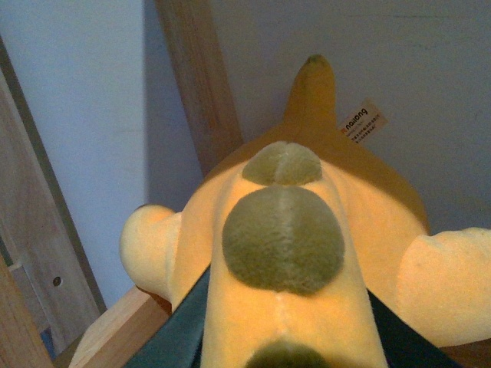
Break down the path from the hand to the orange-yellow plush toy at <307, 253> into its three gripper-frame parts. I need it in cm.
0.5 cm right / 2.7 cm up / 2.9 cm back.
